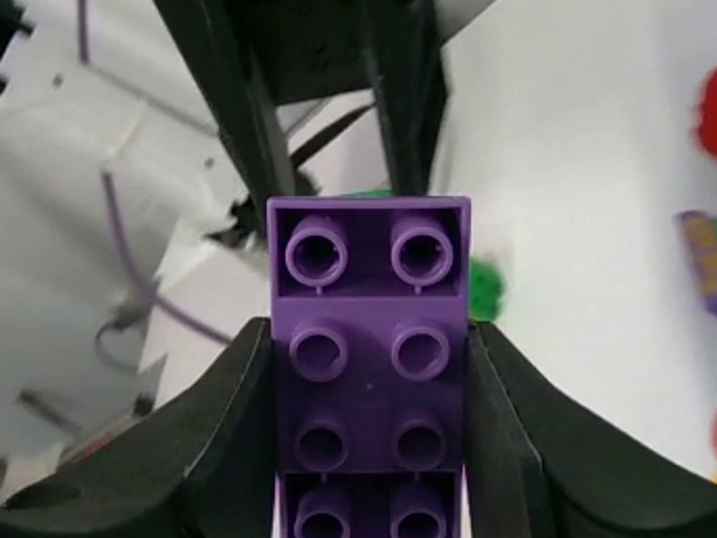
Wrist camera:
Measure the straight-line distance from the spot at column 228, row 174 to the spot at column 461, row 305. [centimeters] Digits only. 52.1
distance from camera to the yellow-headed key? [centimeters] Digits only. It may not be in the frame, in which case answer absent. absent
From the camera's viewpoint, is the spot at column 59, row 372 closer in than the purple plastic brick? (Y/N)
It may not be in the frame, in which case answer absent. N
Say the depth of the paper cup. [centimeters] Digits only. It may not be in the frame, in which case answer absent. absent
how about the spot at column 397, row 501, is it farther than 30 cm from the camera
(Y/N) N
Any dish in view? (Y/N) N
